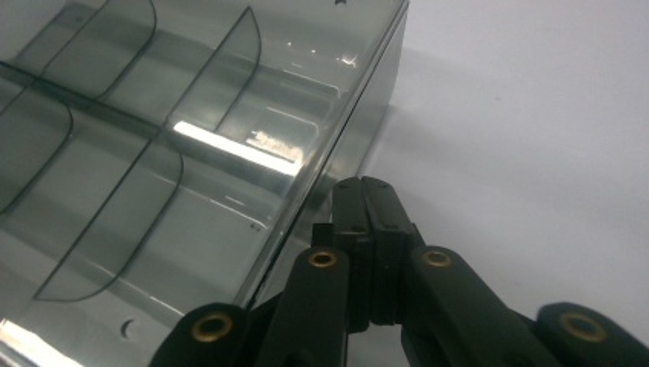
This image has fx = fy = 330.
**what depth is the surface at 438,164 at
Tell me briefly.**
125 millimeters.

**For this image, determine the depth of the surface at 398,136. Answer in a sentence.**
I'd say 131 millimeters.

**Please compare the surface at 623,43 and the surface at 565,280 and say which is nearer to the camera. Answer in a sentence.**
That's the surface at 565,280.

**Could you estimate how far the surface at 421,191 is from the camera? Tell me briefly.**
Close to 121 millimeters.

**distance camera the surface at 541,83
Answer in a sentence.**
Its depth is about 135 millimeters.

